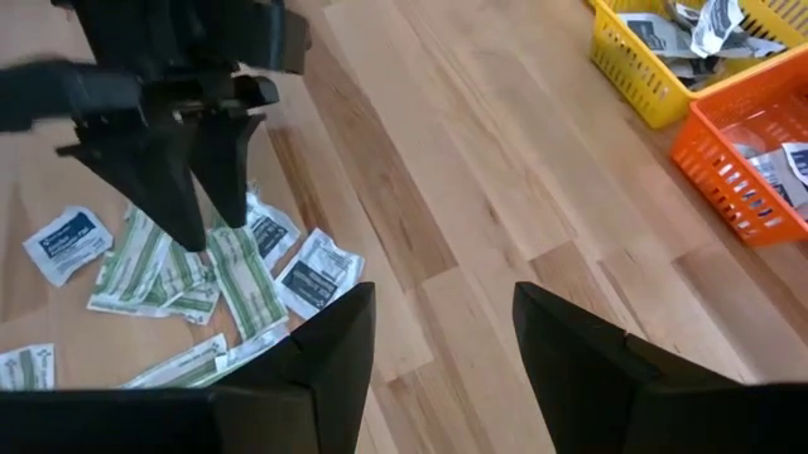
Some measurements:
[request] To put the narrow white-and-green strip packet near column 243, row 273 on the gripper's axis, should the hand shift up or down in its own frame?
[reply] down
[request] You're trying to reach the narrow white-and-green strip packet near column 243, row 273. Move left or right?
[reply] left
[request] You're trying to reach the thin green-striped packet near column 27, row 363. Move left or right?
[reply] left
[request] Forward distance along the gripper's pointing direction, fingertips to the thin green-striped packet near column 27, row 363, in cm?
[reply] around 12.0 cm
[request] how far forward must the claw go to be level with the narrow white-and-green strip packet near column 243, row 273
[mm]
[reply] around 161 mm
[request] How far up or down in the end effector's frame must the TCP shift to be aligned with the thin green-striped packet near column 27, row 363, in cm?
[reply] down: 12.0 cm
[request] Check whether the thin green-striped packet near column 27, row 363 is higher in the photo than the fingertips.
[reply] no
